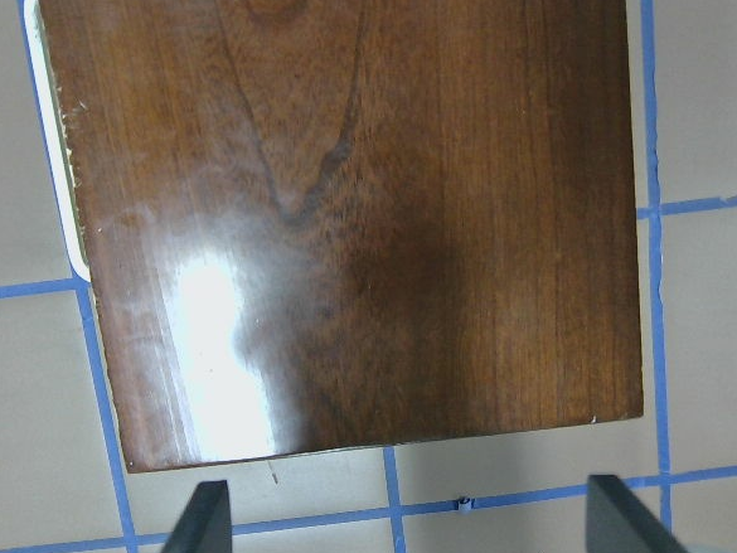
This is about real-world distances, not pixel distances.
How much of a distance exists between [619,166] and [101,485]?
19.47 inches

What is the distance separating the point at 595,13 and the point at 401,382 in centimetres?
19.0

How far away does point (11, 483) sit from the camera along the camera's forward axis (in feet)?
1.69

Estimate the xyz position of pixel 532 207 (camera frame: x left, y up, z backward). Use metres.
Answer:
(-0.076, 0.032, -0.273)

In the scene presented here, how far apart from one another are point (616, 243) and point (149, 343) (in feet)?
0.74

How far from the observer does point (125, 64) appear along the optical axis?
0.26 m

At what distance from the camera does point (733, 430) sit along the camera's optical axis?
524 mm

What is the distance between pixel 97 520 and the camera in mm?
524

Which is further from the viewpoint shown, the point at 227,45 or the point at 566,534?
the point at 566,534

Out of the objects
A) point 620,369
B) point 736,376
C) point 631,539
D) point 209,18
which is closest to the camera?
point 631,539

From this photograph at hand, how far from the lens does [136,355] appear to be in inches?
11.00

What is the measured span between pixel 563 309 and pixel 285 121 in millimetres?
158

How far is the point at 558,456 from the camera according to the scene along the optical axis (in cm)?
52.3

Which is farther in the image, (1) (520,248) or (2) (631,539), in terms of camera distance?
(1) (520,248)

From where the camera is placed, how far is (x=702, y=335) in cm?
51.1

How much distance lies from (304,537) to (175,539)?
1.485 feet

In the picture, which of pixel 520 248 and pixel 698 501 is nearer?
pixel 520 248

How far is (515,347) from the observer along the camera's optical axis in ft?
0.93

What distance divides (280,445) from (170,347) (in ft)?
0.24

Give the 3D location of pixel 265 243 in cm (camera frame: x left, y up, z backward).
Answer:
(4.9, 1.5, -27.4)

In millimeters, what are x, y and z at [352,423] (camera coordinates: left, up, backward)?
(8, -73, -289)

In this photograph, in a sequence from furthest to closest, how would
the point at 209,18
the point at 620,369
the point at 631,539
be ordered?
1. the point at 620,369
2. the point at 209,18
3. the point at 631,539

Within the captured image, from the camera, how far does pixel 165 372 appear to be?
28.1 cm
